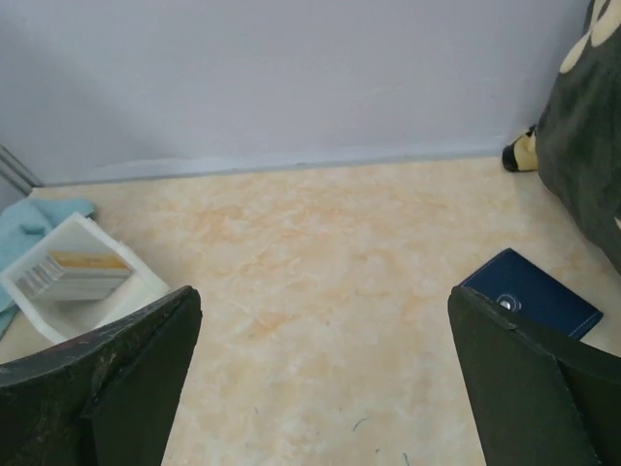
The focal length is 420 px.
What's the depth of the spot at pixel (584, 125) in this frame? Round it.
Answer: I'd estimate 33 cm.
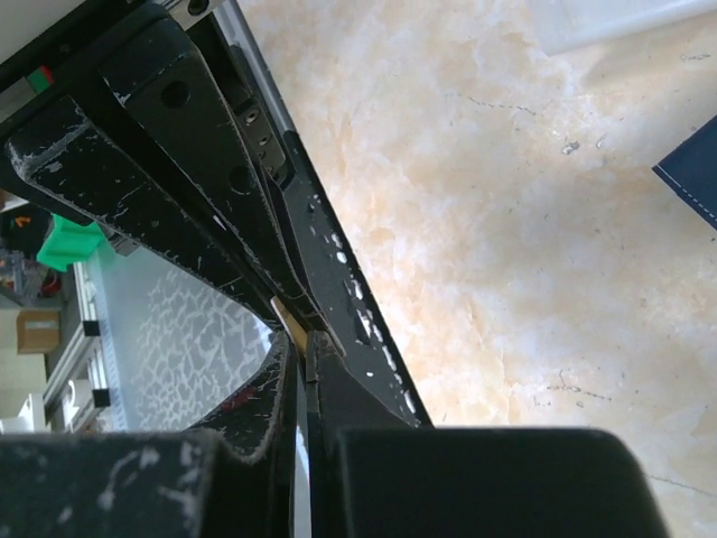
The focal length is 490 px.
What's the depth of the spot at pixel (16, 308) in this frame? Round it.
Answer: I'd estimate 374 cm.
